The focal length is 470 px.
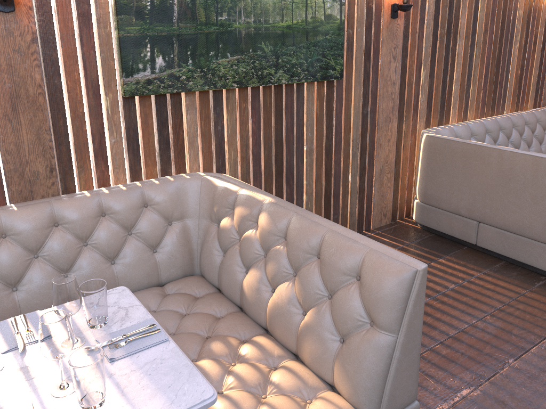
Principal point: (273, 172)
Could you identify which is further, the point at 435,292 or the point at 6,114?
the point at 435,292

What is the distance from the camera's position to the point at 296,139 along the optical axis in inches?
137

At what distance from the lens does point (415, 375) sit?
1.84 meters

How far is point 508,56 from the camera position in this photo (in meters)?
4.86

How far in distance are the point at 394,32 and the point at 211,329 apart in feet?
9.01

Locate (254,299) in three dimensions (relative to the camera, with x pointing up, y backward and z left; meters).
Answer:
(-0.62, -2.32, 0.09)

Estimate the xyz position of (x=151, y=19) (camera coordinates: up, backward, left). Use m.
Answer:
(0.85, -2.61, 0.67)

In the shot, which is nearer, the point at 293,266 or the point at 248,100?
the point at 293,266

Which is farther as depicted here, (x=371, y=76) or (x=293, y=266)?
(x=371, y=76)

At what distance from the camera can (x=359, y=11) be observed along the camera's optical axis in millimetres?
3558

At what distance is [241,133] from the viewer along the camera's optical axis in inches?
126

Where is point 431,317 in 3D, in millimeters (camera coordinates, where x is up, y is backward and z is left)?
(-886, -2882, -966)

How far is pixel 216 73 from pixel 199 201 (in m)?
0.79

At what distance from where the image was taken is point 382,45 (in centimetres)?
377

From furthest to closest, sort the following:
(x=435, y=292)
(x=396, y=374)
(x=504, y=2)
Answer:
(x=504, y=2) → (x=435, y=292) → (x=396, y=374)

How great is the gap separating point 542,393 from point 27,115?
9.49 feet

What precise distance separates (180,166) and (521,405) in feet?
7.27

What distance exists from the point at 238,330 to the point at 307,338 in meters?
0.42

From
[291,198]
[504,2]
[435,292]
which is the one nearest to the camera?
[435,292]

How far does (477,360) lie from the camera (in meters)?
2.50

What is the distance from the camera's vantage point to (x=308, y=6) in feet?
10.5

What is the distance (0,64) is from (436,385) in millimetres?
2655

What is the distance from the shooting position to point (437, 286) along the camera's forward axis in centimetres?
324
